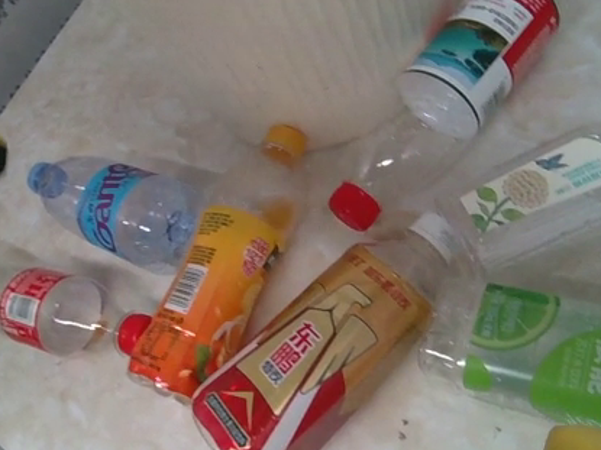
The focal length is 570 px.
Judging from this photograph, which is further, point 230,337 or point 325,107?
point 325,107

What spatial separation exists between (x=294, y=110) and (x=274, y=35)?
0.074 meters

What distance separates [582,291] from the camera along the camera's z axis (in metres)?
0.334

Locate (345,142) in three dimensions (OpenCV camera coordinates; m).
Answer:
(0.034, -0.063, 0.446)

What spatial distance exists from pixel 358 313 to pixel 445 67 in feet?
0.553

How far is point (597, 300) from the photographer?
12.95 inches

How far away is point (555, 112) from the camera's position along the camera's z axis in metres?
0.394

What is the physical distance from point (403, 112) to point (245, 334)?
20.3cm

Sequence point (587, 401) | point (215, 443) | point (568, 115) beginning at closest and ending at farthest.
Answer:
point (587, 401) < point (215, 443) < point (568, 115)

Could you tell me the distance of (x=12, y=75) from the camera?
28.52 inches

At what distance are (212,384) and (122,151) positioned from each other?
11.92 inches

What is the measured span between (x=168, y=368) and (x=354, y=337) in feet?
0.374

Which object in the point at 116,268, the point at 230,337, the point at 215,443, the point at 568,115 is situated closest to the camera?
the point at 215,443

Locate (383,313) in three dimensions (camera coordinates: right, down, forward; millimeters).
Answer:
(44, 47, 308)

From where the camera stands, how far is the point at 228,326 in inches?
14.07

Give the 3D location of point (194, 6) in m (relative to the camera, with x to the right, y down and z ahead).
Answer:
(-0.060, -0.123, 0.318)

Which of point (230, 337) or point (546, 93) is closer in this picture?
point (230, 337)

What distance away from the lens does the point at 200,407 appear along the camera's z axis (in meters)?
0.311

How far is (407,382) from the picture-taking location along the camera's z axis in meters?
0.344

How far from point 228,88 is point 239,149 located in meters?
0.097

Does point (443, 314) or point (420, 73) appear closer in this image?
point (443, 314)

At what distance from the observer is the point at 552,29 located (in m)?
0.388

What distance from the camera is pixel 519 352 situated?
0.276 meters
